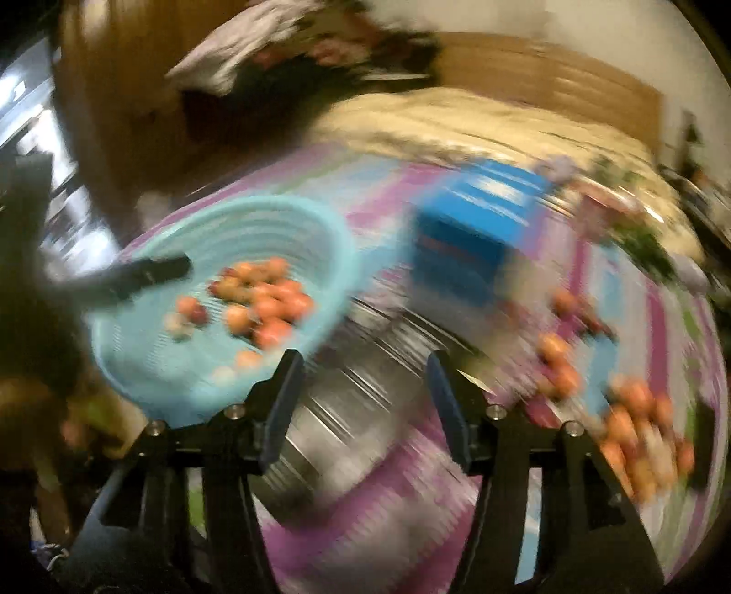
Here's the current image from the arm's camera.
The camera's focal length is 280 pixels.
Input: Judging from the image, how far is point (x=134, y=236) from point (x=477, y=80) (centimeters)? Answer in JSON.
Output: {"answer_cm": 218.6}
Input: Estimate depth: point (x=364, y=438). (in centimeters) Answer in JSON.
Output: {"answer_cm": 17.1}
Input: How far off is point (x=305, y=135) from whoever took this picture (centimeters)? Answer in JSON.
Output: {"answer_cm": 101.4}
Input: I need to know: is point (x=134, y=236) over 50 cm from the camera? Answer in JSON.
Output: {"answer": true}
